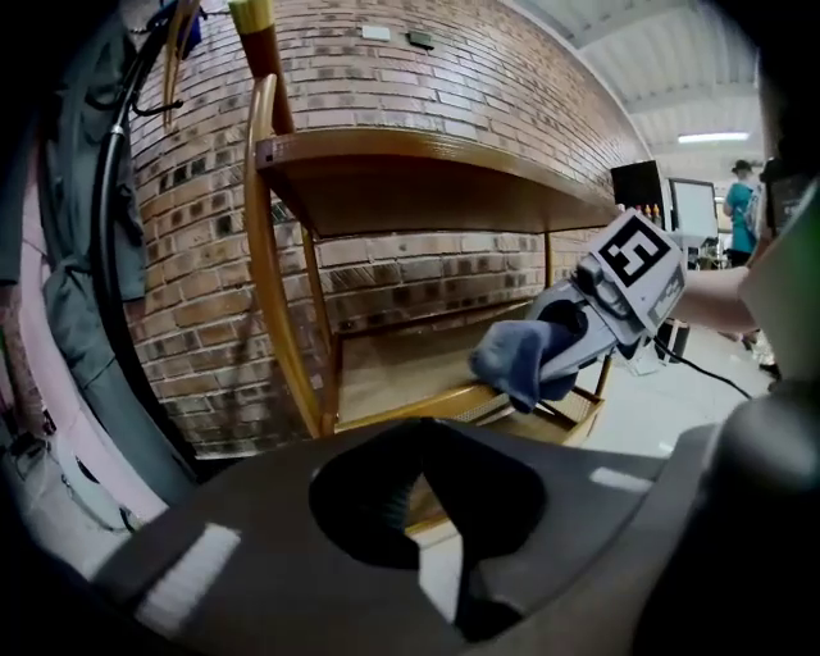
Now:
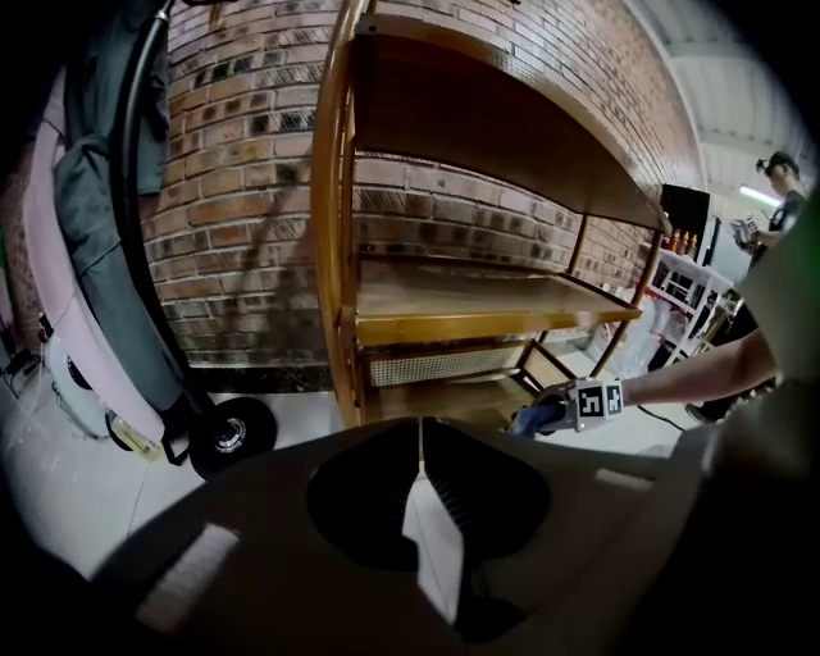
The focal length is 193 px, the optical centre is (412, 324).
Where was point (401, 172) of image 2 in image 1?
[363, 246]
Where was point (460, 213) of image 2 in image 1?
[427, 270]
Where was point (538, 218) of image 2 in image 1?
[503, 250]
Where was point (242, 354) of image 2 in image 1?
[249, 442]
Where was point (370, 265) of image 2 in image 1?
[352, 345]
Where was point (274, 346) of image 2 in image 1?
[279, 431]
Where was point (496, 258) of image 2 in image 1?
[473, 301]
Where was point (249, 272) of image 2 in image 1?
[241, 366]
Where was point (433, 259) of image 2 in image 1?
[413, 321]
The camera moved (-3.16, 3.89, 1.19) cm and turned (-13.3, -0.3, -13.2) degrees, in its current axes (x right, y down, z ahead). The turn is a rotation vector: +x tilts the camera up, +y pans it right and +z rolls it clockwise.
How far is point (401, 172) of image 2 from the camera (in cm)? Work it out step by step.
Same point in image 1: (363, 246)
Lens distortion: too large to triangulate
Estimated depth ≈ 34.8 cm
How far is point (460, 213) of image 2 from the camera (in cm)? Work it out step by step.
Same point in image 1: (427, 270)
Lens distortion: too large to triangulate
Estimated depth ≈ 42.5 cm
